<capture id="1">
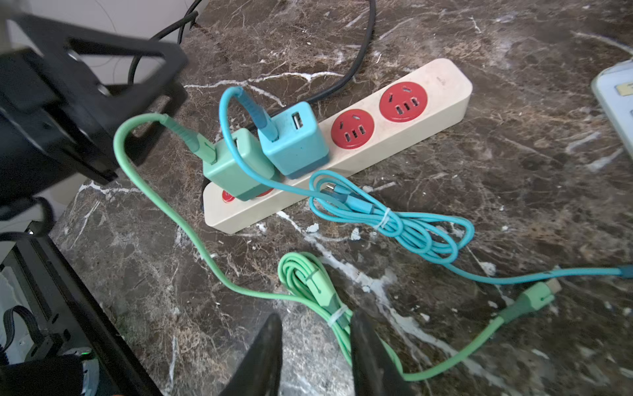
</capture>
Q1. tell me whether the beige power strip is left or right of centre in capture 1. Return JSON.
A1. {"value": "right"}

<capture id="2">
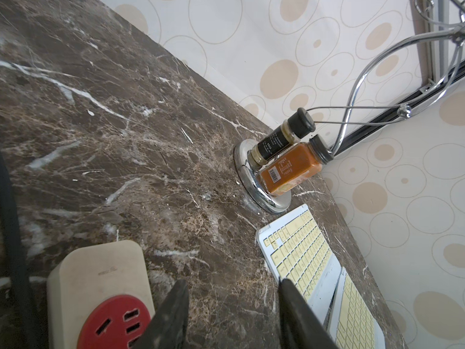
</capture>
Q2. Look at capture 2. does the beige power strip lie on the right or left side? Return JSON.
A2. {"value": "left"}

